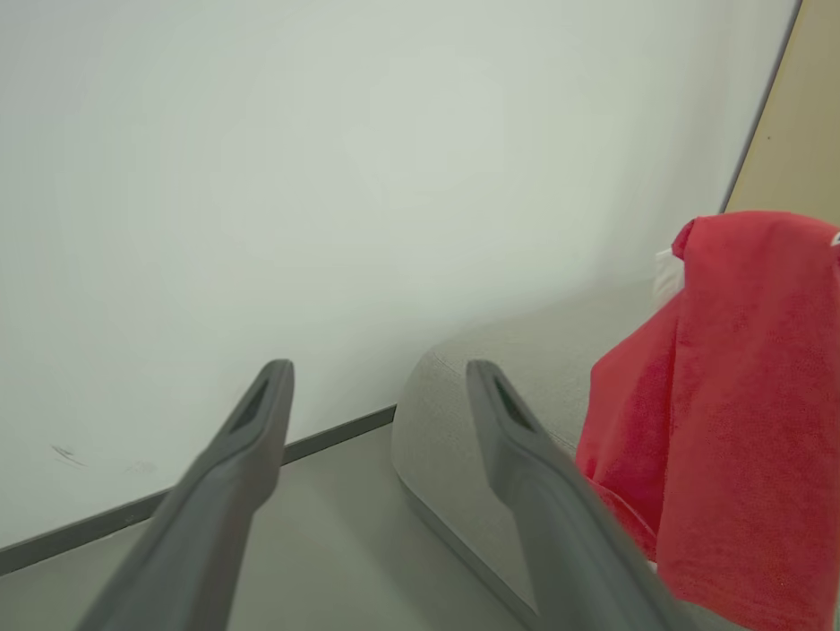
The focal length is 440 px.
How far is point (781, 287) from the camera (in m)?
0.24
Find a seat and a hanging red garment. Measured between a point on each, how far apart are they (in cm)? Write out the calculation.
Seat: pixel (450, 430), depth: about 62.1 cm
Hanging red garment: pixel (748, 403), depth: about 24.6 cm
Difference across the image: about 15.2 cm
Depth difference = 62.1 - 24.6 = 37.5 cm
Total distance = sqrt(difference across the image^2 + depth difference^2) = sqrt(15.2^2 + 37.5^2) = 40.5 cm
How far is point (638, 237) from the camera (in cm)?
141.8
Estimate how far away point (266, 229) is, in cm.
68.9
